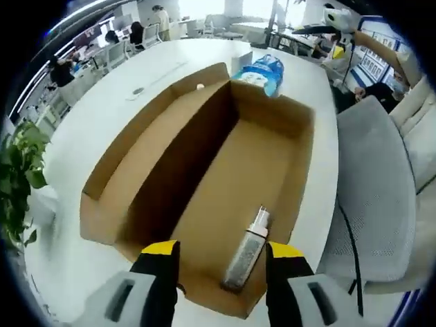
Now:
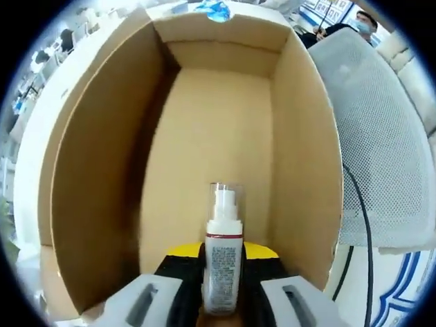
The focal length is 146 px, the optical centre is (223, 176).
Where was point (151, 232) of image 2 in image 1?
[193, 216]
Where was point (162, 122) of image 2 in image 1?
[221, 153]
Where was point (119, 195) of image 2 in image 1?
[182, 186]
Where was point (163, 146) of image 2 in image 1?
[218, 168]
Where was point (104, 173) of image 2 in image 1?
[182, 169]
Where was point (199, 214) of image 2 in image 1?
[228, 214]
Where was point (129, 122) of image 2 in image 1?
[202, 146]
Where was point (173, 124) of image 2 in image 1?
[227, 157]
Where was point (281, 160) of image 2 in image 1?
[285, 196]
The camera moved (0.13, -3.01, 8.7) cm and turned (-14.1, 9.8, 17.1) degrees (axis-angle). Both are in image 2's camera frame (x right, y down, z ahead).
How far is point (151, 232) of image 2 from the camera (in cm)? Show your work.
Match in image 1: (193, 216)
Lens distortion: too large to triangulate
Depth ~ 12.3 cm
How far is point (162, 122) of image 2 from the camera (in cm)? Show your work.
Match in image 1: (221, 153)
Lens distortion: too large to triangulate
Depth ~ 14.2 cm
